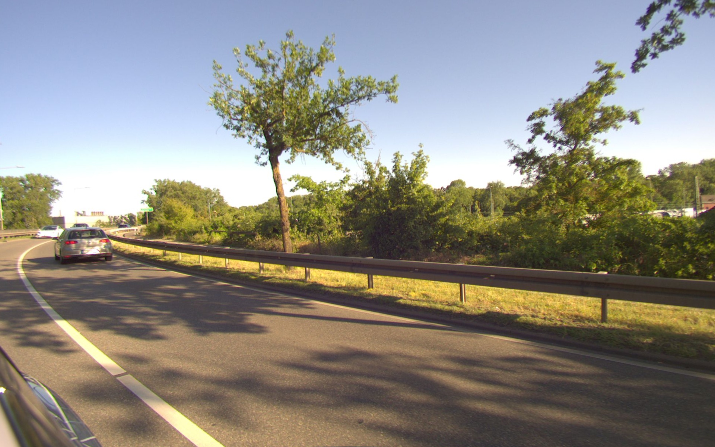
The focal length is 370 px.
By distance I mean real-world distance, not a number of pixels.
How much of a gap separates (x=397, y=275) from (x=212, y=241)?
56.2 feet

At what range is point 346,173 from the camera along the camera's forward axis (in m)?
13.4

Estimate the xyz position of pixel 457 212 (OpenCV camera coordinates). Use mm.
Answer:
(3256, -277, 11421)

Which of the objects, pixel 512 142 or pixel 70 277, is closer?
pixel 70 277

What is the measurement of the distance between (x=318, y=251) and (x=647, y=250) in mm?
9992

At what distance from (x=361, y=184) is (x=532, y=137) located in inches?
306

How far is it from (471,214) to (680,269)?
17.0 feet

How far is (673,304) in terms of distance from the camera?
414 cm

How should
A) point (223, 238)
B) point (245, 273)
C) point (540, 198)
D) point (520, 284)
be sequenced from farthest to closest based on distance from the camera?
1. point (223, 238)
2. point (540, 198)
3. point (245, 273)
4. point (520, 284)

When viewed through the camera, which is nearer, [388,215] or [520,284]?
[520,284]

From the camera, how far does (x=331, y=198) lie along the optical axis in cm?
1623

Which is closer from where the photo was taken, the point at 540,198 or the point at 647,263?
the point at 647,263

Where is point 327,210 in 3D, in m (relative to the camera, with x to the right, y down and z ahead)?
(-1.03, -0.48, 15.41)

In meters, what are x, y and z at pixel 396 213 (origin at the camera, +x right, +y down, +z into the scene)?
(1.39, -0.27, 11.58)

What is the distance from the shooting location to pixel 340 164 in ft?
42.5

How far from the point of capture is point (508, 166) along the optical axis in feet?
48.9

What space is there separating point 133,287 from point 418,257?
7.77 m

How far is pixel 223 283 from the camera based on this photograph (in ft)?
32.5

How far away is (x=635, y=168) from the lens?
12.6 m

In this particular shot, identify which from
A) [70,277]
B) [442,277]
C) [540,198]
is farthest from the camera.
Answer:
[540,198]

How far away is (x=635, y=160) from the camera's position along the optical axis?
12.6 m

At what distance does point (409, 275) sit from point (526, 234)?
6513 millimetres

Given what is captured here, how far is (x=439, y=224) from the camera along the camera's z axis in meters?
11.7
